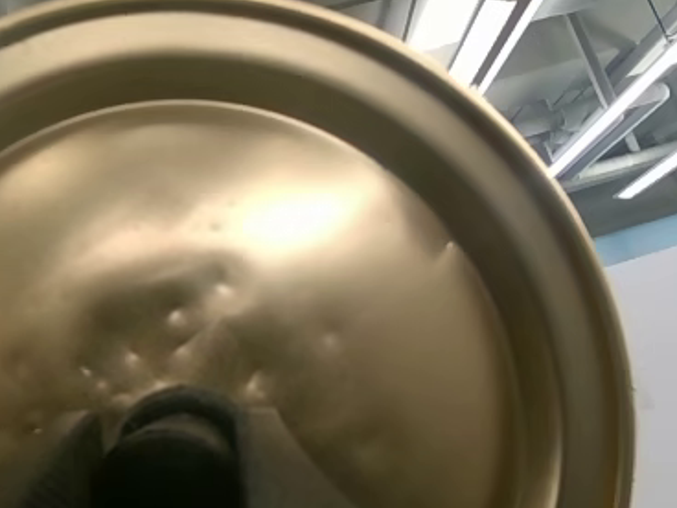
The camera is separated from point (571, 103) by 4.22 m.
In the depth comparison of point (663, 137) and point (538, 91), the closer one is point (538, 91).
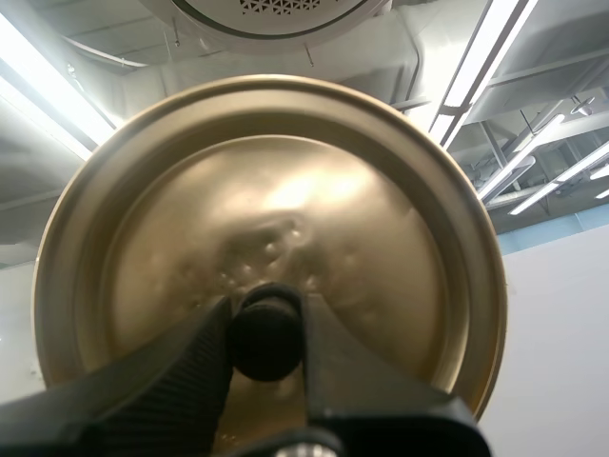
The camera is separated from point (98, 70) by 1.89 m.
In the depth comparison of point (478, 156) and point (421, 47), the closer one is point (421, 47).
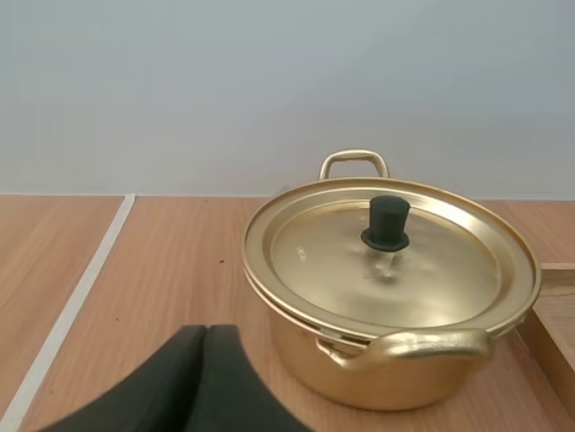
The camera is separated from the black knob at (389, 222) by 0.27 m.
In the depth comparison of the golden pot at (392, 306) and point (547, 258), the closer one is the golden pot at (392, 306).
